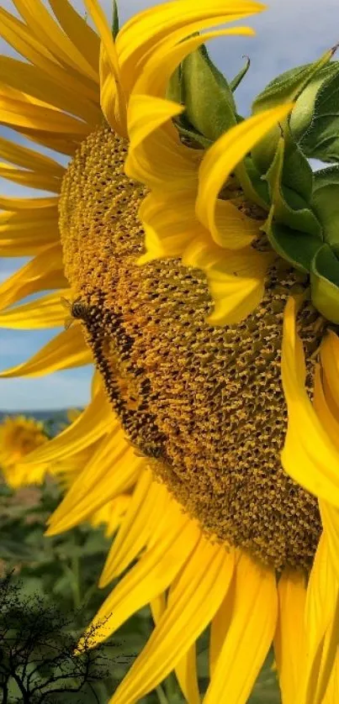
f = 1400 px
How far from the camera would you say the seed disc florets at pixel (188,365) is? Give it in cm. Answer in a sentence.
From the viewpoint of this photo, the seed disc florets at pixel (188,365) is 50 cm away.
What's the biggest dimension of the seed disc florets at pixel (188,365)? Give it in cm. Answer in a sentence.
The length of the seed disc florets at pixel (188,365) is about 17 cm.
